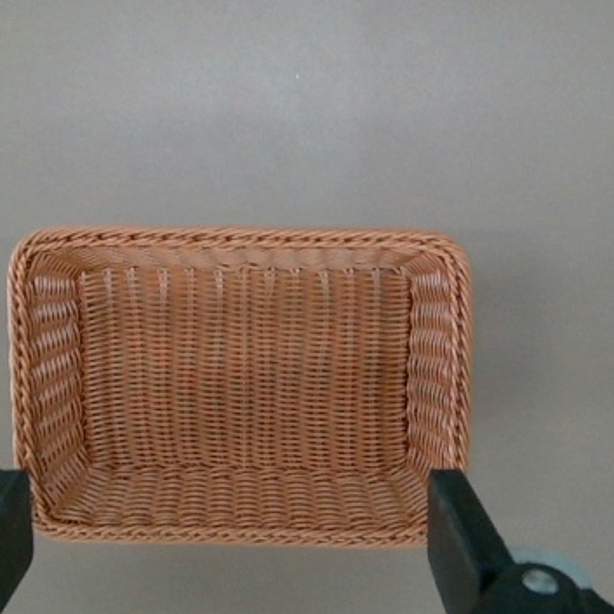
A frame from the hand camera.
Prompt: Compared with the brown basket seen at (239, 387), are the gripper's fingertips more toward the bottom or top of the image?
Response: bottom

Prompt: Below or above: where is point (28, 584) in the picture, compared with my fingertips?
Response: below

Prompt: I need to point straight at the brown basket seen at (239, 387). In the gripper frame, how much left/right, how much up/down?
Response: left 19 mm and down 102 mm

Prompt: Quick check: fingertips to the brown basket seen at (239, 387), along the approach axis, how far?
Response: 388 mm

